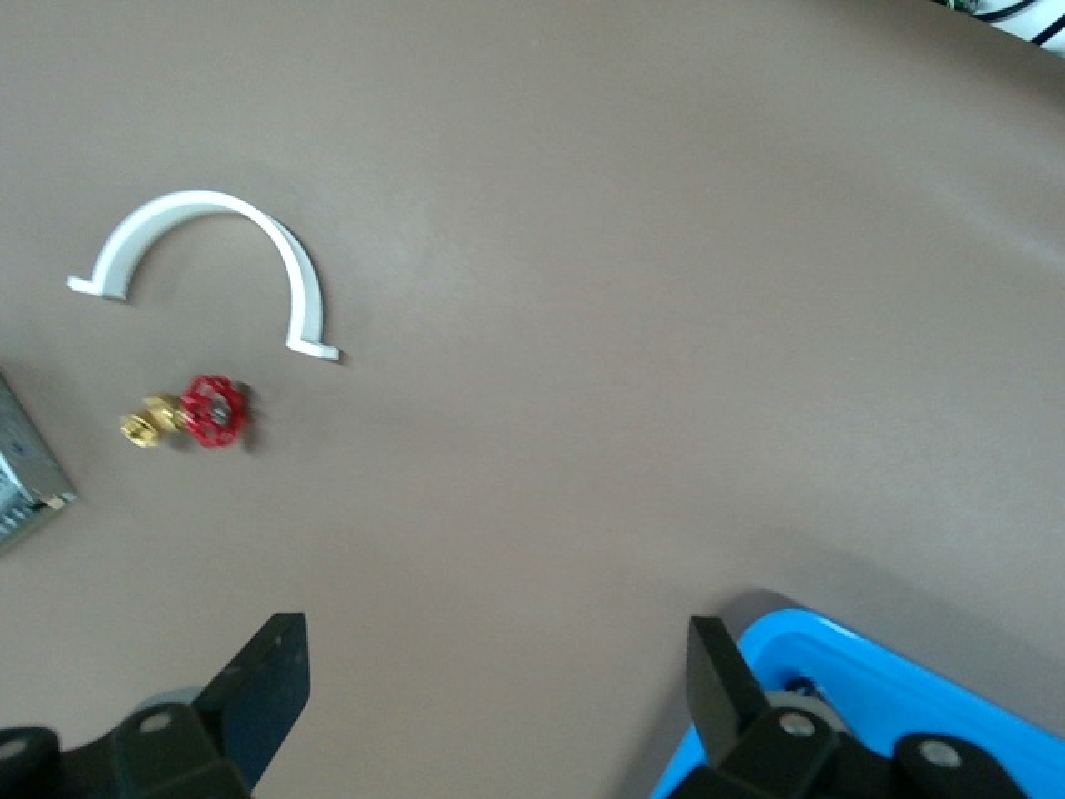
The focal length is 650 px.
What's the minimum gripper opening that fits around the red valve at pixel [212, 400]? 5 cm
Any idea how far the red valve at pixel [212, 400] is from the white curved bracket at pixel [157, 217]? 14 cm
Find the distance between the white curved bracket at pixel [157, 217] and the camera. 46 cm
